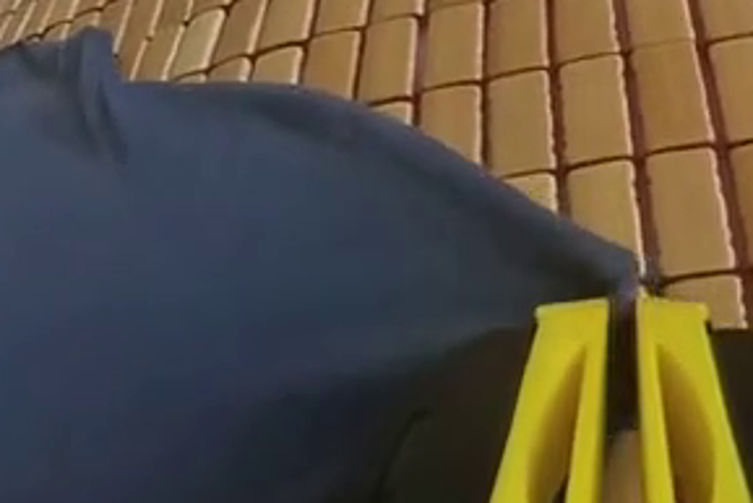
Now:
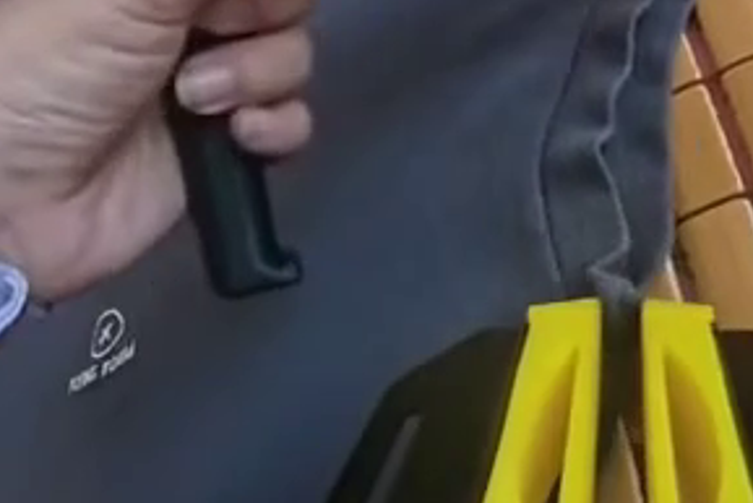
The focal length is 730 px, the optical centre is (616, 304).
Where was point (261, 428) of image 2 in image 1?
out of view
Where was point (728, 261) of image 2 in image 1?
out of view
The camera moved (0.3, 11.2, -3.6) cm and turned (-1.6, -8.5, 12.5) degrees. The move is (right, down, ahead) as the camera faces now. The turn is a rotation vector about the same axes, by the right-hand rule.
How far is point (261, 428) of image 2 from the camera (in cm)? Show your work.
Same point in image 1: out of view, so can't triangulate
Estimated depth ~ 21.4 cm
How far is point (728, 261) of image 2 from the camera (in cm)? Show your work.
Same point in image 1: out of view, so can't triangulate
Estimated depth ~ 17.0 cm
